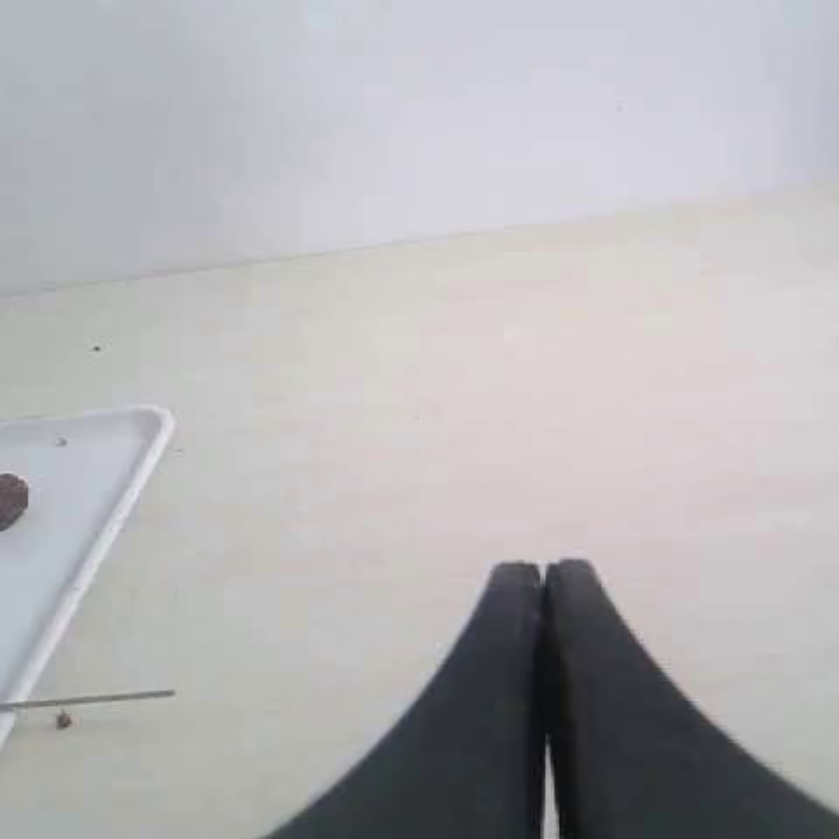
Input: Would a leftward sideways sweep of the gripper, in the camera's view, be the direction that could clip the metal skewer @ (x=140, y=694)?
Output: yes
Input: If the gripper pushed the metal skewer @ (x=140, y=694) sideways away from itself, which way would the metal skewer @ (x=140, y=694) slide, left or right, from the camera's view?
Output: left
